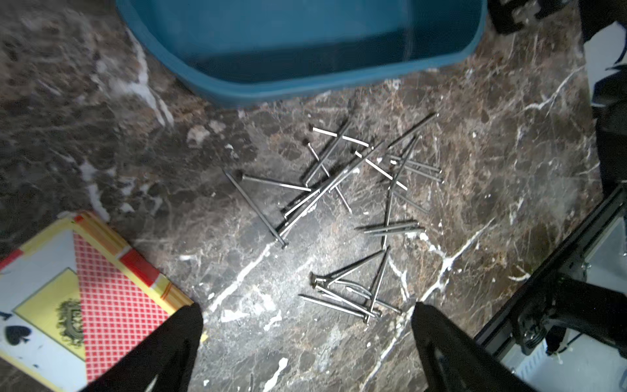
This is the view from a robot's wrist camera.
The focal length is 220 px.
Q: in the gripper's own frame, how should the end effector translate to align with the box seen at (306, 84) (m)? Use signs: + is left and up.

(0.001, 0.082)

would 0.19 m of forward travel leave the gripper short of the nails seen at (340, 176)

no

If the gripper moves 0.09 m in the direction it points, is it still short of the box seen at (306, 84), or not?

no

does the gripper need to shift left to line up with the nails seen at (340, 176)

no

